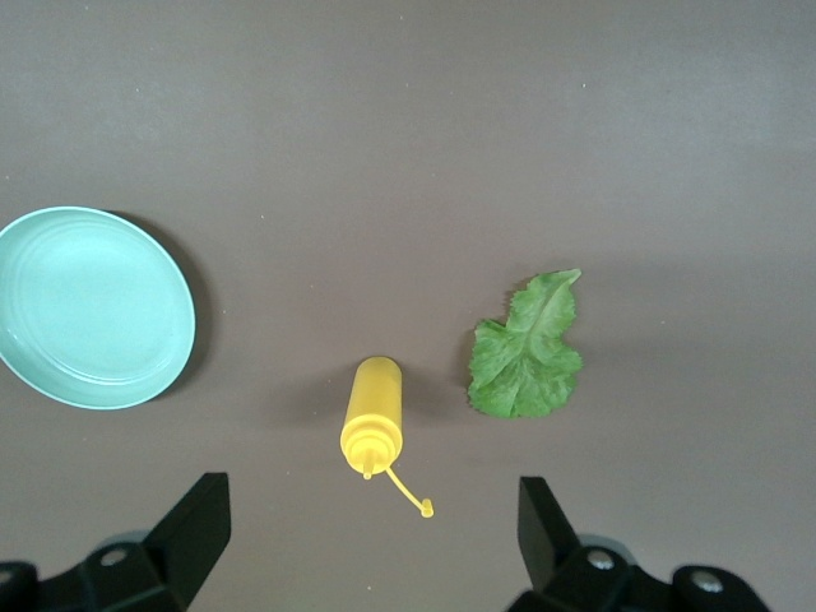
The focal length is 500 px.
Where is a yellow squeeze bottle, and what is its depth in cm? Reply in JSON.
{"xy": [372, 430], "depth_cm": 36.8}
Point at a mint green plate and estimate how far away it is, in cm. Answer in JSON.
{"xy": [97, 315], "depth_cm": 48.1}
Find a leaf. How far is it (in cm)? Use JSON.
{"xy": [523, 366], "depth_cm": 50.2}
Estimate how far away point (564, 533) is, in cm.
11.5
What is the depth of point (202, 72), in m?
0.431
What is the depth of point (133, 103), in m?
0.437
